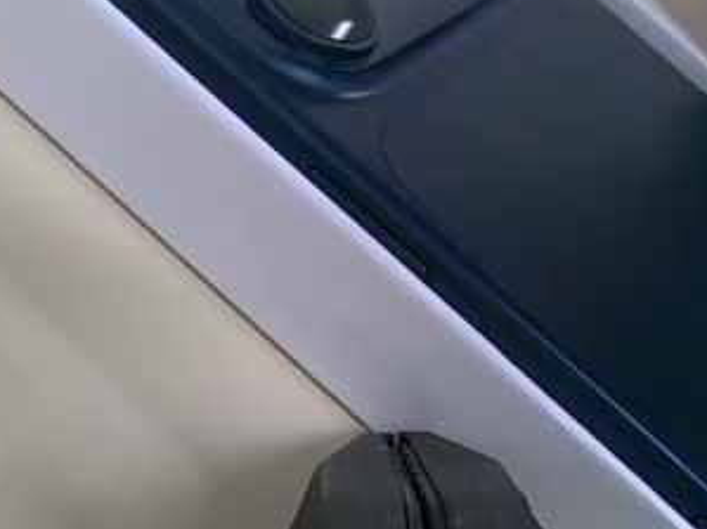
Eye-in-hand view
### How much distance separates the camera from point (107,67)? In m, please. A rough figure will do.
Approximately 0.10 m

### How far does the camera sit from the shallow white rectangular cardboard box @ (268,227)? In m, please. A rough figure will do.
Approximately 0.10 m

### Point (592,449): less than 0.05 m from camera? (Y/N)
N

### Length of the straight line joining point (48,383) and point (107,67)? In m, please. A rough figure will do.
Approximately 0.03 m

